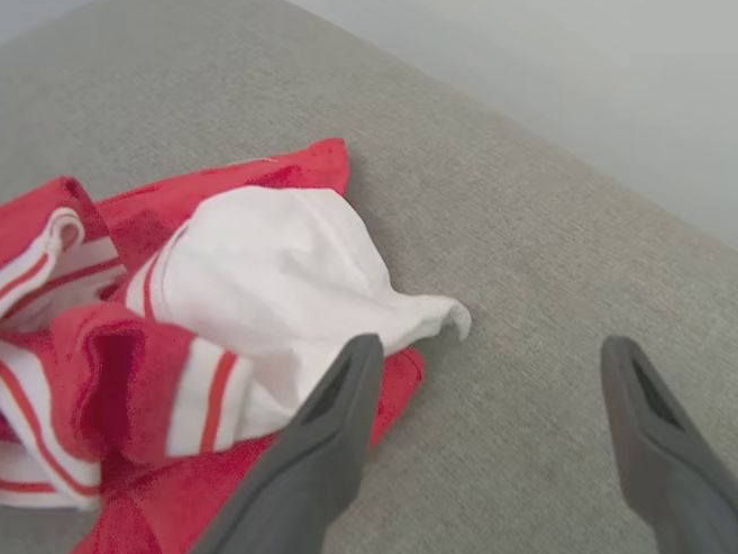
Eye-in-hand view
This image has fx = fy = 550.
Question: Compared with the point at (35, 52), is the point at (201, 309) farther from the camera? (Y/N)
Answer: N.

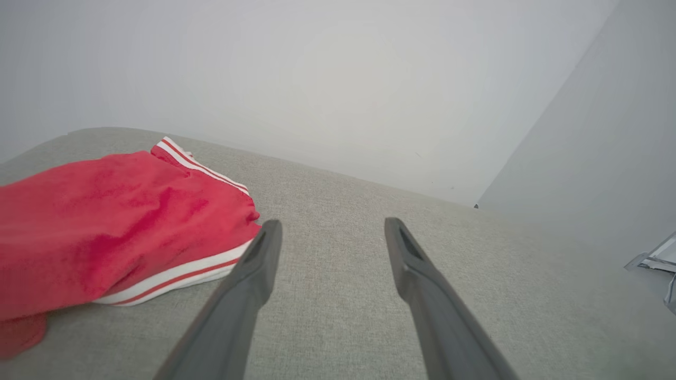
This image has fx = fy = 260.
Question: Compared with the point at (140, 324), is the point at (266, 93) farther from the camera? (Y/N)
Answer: Y.

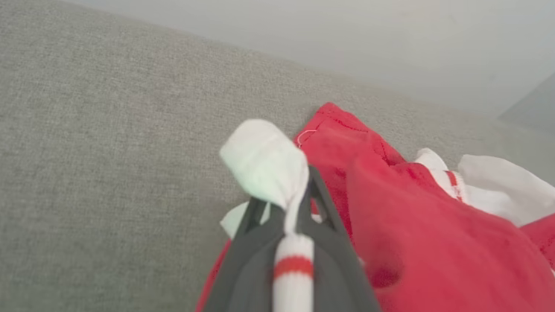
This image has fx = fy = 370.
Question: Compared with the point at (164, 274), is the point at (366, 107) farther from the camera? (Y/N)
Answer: Y.

